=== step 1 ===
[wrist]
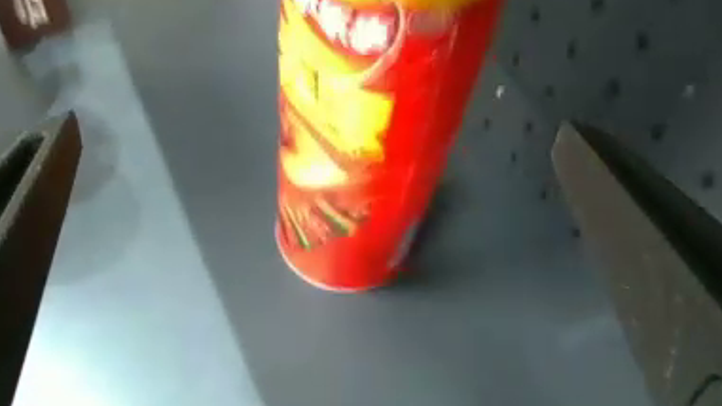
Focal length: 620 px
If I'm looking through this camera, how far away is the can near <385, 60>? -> 17.2 centimetres.
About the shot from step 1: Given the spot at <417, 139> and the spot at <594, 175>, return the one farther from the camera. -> The spot at <417, 139>.
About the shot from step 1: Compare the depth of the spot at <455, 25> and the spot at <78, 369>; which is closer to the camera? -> The spot at <455, 25>.
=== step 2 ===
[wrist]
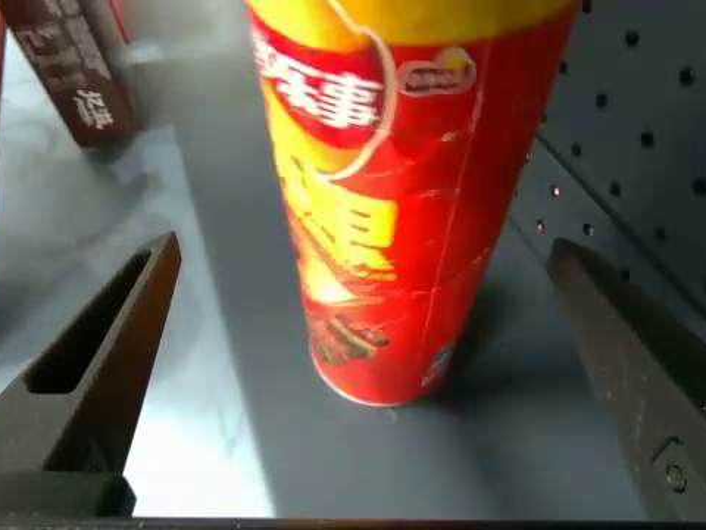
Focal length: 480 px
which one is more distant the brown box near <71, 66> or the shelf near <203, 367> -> The brown box.
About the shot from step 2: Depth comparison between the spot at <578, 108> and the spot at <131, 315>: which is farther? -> The spot at <578, 108>.
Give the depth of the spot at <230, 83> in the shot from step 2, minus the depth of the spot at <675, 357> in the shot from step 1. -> 28.1 centimetres.
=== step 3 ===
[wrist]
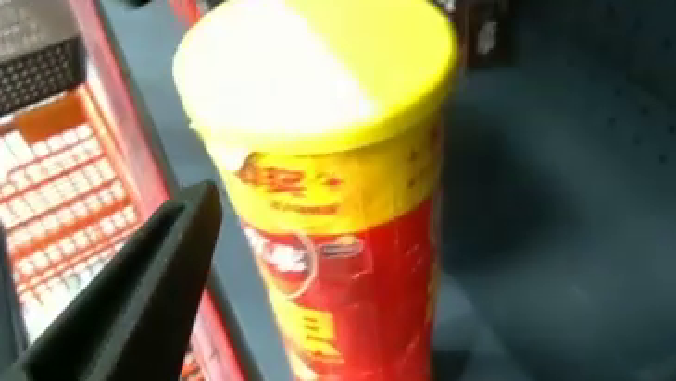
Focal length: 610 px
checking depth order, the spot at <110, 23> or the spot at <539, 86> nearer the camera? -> The spot at <539, 86>.
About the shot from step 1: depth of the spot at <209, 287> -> 30.5 centimetres.
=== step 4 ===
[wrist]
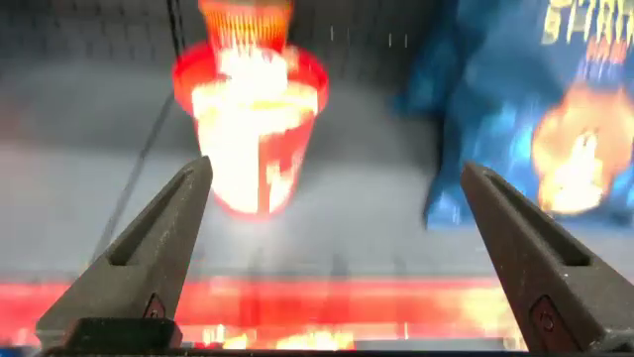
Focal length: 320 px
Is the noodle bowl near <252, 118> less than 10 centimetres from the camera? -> No.
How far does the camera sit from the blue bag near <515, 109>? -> 25.7 centimetres.
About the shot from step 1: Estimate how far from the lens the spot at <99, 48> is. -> 38.7 centimetres.
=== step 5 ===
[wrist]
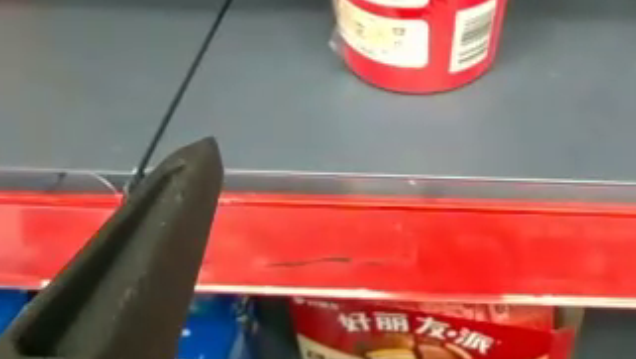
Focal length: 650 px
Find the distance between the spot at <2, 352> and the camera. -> 8.1 centimetres.
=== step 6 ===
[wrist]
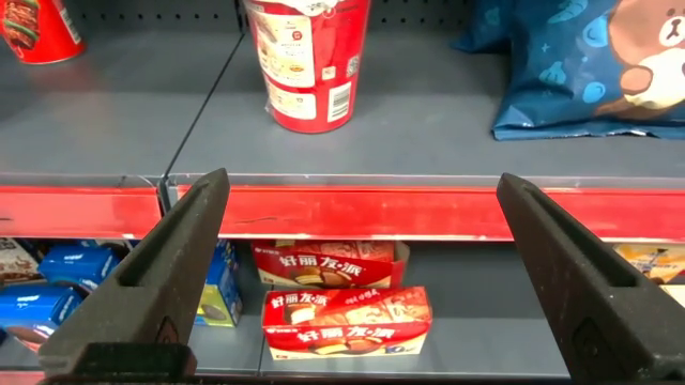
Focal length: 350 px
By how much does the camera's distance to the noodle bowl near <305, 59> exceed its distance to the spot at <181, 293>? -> 15.8 centimetres.
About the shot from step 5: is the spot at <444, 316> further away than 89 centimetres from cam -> No.
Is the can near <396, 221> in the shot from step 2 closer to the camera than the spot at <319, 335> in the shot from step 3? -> Yes.
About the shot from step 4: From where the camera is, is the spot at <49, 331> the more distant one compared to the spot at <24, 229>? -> No.
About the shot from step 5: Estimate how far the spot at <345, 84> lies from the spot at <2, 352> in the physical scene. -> 22.8 centimetres.
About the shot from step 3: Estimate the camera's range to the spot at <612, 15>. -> 39.7 centimetres.
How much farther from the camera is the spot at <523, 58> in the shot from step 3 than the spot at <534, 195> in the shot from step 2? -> 24.1 centimetres.
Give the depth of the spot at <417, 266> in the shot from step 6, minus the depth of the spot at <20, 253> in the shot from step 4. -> 46.3 centimetres.
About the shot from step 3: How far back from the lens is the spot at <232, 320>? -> 36.0 centimetres.
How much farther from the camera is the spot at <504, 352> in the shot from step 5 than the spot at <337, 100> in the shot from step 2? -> 48.7 centimetres.
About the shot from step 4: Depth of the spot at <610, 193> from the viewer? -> 26.5 centimetres.
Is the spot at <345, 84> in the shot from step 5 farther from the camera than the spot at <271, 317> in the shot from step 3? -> No.
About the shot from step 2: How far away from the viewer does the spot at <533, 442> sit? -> 22.0 centimetres.
